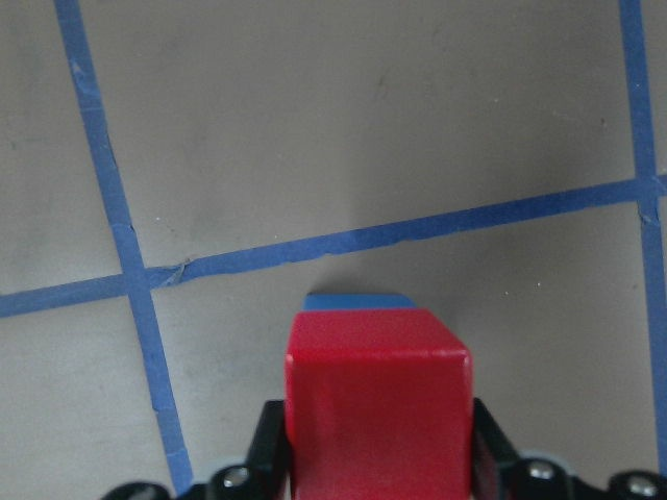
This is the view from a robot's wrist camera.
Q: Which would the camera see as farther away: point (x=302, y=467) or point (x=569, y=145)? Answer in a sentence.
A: The farther one is point (x=569, y=145).
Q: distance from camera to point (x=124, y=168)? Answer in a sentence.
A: The camera is 0.209 m from point (x=124, y=168).
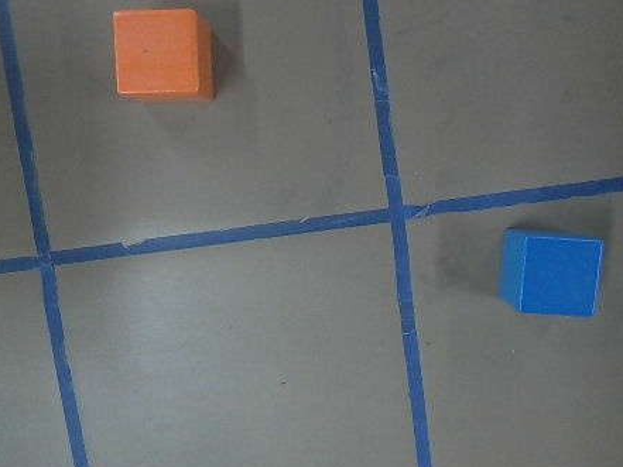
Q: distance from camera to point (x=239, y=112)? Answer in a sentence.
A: The camera is 0.445 m from point (x=239, y=112).
